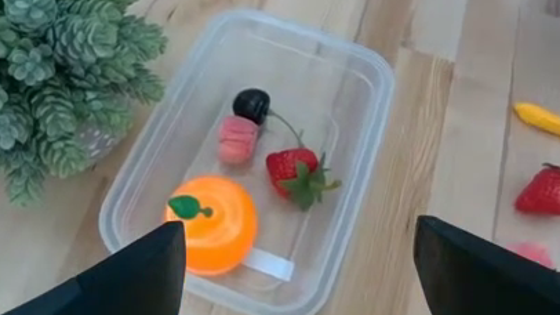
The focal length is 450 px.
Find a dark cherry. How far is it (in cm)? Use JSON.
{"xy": [250, 107], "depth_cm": 29.0}
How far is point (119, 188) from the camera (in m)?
0.232
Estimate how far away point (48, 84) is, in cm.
20.2
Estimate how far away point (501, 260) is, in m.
0.079
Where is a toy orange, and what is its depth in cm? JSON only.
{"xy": [211, 203], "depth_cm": 23.5}
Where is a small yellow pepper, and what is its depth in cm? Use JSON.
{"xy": [542, 119], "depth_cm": 31.6}
